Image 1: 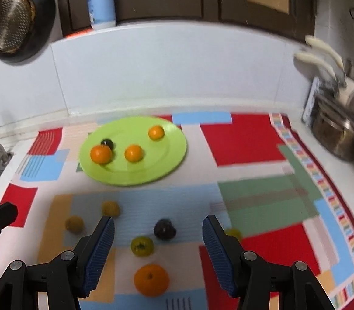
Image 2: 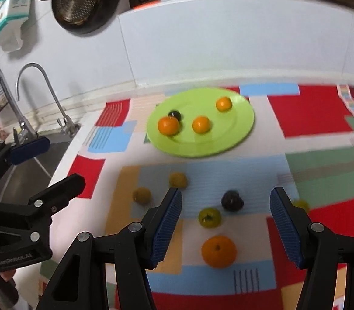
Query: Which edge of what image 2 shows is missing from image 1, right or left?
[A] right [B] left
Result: B
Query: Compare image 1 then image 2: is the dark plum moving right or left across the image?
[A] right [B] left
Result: A
